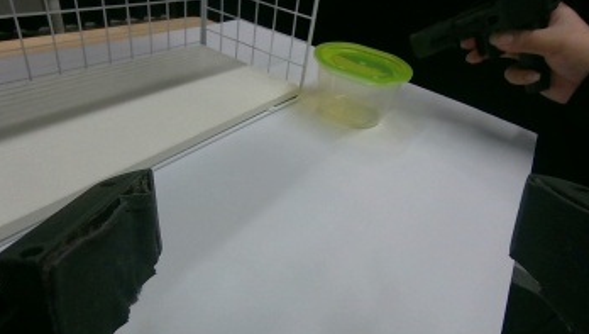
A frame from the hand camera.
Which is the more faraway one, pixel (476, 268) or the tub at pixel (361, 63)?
The tub at pixel (361, 63).
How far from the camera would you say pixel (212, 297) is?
19.9 centimetres.
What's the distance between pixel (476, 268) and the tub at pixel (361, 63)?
23.0 centimetres.
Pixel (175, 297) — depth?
19.6 centimetres.
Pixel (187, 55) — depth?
43.4 centimetres.
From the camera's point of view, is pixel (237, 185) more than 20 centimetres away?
Yes.
